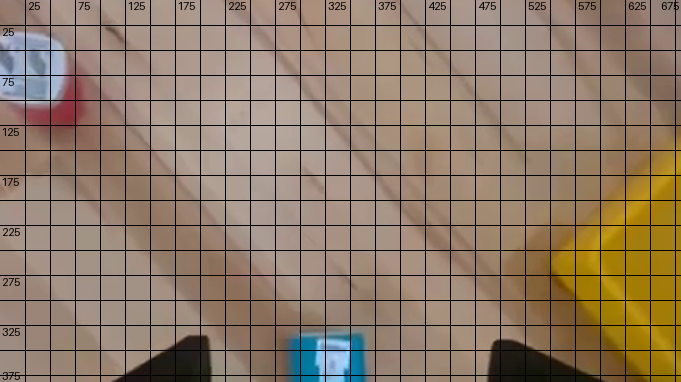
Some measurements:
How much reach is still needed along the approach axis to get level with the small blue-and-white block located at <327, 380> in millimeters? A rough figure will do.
117
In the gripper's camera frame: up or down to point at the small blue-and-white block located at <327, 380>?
down
